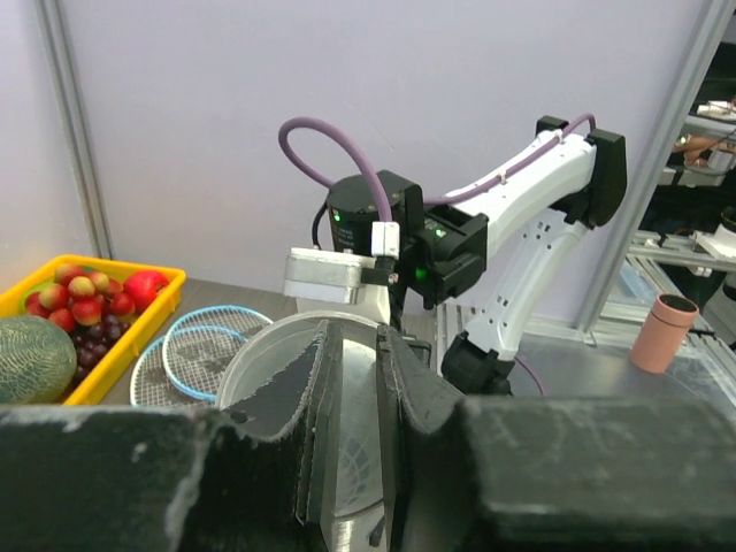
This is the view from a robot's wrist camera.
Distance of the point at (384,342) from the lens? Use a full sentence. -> The point at (384,342) is at a depth of 12.4 cm.
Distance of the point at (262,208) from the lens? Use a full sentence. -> The point at (262,208) is at a depth of 86.8 cm.
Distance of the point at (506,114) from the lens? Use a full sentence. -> The point at (506,114) is at a depth of 73.0 cm.
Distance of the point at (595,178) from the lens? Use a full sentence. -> The point at (595,178) is at a depth of 48.8 cm.
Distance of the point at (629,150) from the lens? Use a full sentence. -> The point at (629,150) is at a depth of 72.7 cm.
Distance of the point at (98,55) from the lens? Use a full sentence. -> The point at (98,55) is at a depth of 77.3 cm.
